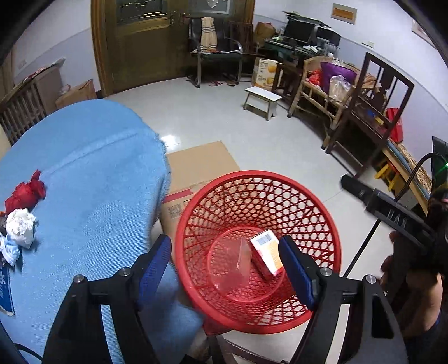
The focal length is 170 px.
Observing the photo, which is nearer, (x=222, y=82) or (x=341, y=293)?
(x=341, y=293)

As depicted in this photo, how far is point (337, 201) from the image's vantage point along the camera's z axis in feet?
3.196

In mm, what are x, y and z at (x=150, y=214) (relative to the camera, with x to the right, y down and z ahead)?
(-82, 25, 182)

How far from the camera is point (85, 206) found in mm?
160

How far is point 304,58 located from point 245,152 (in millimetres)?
1479

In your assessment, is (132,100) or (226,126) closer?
(226,126)

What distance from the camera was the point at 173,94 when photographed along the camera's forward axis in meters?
1.673

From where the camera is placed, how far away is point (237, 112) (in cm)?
148.5

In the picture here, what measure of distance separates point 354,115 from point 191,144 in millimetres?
1260

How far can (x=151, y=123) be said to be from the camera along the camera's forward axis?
4.319 ft

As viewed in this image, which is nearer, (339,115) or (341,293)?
(341,293)

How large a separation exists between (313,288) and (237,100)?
188.6 centimetres

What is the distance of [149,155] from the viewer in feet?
0.760

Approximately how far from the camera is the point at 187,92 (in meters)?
1.706

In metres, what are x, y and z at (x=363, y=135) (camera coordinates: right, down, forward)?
(1.459, -0.599, 1.266)

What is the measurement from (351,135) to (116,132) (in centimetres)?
190.8

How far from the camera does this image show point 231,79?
6.659 ft

